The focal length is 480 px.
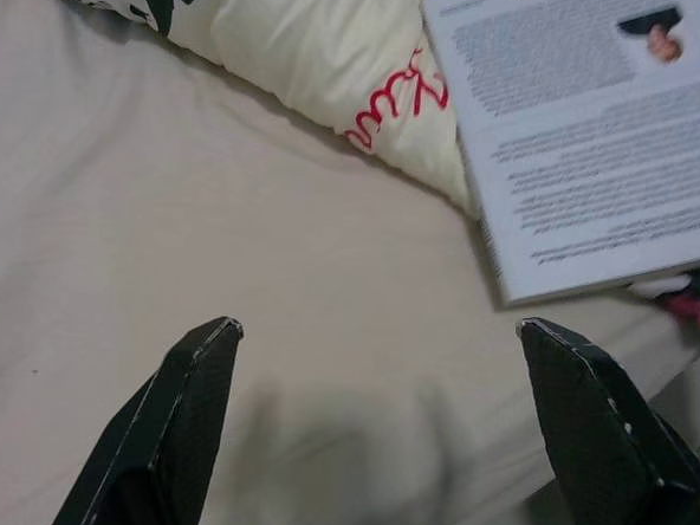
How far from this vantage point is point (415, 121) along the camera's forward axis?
268mm

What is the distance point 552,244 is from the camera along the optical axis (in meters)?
0.233

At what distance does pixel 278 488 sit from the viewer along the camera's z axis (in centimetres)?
20.1

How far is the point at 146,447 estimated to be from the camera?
69 mm

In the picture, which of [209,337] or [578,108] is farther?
[578,108]

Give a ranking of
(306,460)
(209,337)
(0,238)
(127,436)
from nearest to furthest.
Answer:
1. (127,436)
2. (209,337)
3. (306,460)
4. (0,238)

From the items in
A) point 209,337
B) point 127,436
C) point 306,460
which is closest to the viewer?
point 127,436

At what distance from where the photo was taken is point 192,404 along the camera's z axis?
0.270 ft

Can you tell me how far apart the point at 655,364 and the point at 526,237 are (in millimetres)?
92

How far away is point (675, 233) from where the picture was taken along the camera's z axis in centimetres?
22.0

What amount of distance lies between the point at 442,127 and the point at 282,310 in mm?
131

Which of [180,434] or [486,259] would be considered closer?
[180,434]

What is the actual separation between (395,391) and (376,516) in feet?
0.169

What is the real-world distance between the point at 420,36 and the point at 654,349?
8.18 inches

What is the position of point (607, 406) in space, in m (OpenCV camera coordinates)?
(0.041, 0.023, 0.077)

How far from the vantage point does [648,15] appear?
25.6 centimetres

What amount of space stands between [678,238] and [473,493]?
0.148 meters

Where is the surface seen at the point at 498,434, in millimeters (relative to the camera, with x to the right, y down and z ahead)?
(66, 77, 217)

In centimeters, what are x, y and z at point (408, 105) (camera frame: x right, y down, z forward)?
(3.3, -8.7, 26.8)

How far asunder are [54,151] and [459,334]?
276 mm

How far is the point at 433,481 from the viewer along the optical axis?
0.210 metres

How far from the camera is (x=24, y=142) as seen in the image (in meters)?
0.314
